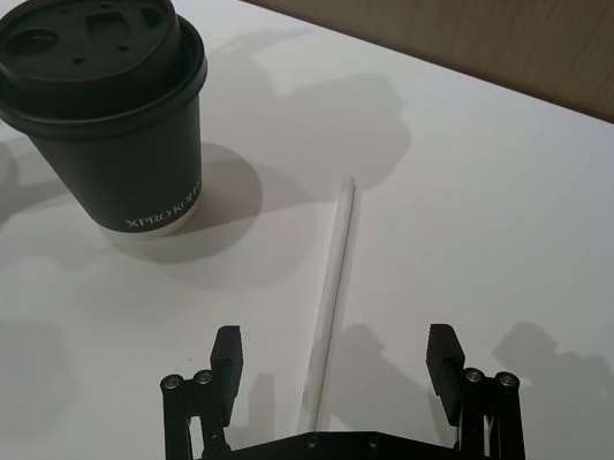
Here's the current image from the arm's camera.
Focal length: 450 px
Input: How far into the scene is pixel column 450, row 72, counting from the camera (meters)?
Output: It's about 0.362 meters away.
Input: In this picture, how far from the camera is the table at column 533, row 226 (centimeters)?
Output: It's about 27.3 centimeters away.
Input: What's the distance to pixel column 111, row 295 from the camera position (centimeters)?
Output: It's about 22.9 centimeters away.
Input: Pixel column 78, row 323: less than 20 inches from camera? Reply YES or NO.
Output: YES
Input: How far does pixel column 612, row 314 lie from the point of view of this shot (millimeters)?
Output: About 240 millimeters from the camera.
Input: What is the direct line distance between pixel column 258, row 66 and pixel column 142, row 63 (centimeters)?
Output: Roughly 19.8 centimeters.
